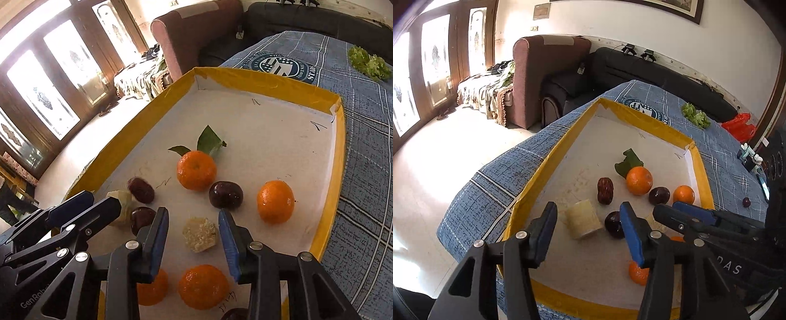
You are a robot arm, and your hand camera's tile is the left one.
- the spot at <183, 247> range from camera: 5.4 inches
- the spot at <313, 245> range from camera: 3.5 inches
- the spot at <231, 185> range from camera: 5.4 inches
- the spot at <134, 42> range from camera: 96.5 inches
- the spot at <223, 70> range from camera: 9.2 inches
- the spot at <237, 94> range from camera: 9.5 inches
